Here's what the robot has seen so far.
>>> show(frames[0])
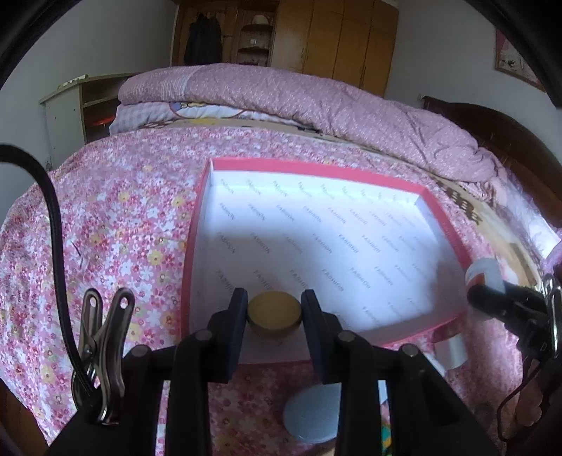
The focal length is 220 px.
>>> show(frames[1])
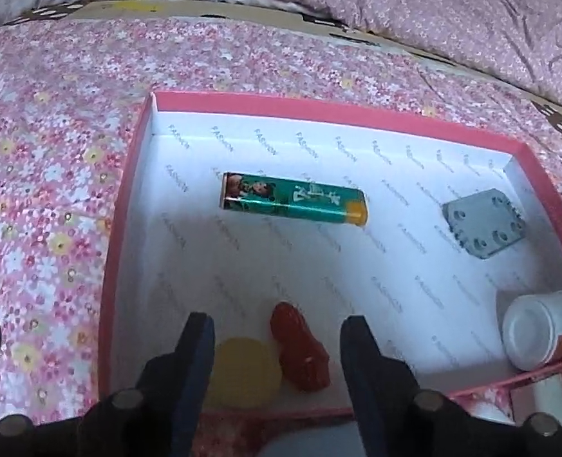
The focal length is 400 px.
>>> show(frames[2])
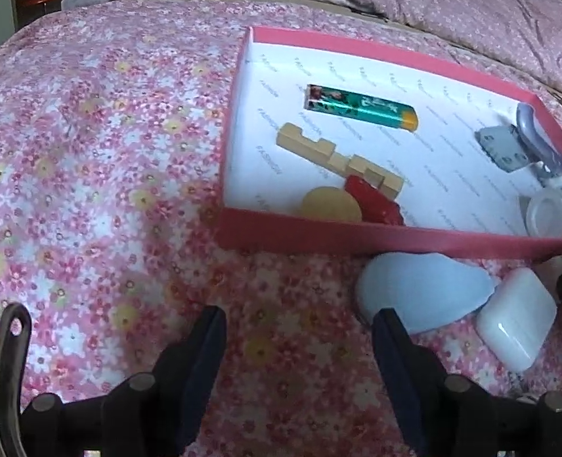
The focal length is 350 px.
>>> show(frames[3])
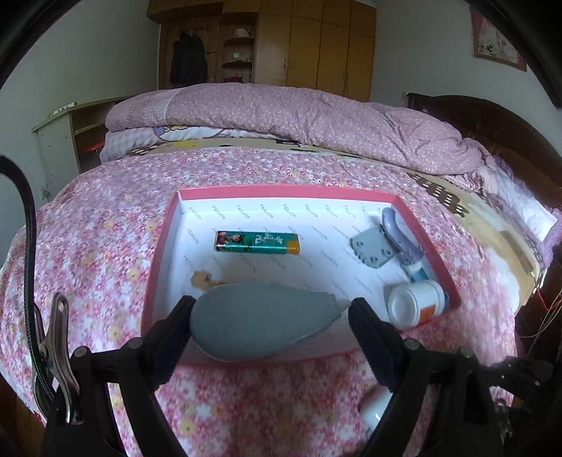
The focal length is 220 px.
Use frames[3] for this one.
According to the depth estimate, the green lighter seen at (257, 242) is 20.1cm from the camera.
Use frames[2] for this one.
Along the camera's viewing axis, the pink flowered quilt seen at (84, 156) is 18.4cm out.
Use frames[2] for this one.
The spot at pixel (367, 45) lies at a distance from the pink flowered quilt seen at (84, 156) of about 22.2cm.
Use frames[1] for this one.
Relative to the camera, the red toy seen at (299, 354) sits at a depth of 16.0cm.
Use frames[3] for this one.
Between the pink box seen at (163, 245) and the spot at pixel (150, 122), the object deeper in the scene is the spot at pixel (150, 122).
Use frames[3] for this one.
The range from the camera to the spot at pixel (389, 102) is 196.6cm.
